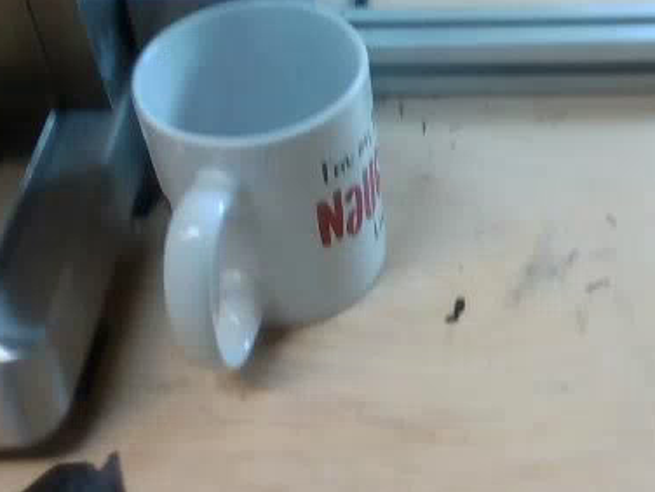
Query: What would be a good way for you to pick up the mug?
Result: Grip it gently by the handle.
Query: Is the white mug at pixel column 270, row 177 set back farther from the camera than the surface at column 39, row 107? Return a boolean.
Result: false
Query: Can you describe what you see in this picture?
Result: A white mug with printed lettering stands on a light wooden surface with dark marks, next to a metallic object on the left and a metal rail behind it.
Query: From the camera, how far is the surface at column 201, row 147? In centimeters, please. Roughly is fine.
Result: around 35 centimetres
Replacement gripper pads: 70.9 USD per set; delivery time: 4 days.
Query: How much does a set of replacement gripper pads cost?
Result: 70.9 USD
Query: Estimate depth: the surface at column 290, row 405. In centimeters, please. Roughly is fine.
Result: around 38 centimetres
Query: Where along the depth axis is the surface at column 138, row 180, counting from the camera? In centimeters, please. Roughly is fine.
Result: around 45 centimetres
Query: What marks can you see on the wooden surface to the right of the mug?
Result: It has several dark smudges and scuffs, including a small black spot.
